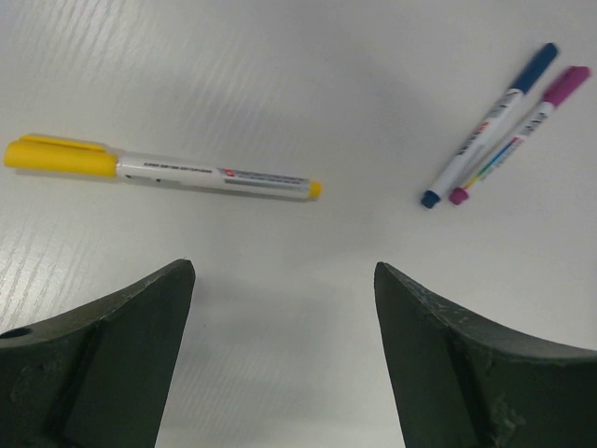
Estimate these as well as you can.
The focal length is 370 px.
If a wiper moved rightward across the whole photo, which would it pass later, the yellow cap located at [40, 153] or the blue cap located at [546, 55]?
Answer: the blue cap
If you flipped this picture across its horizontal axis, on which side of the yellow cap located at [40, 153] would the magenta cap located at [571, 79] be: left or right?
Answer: right
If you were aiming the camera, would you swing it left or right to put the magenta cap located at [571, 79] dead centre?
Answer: right
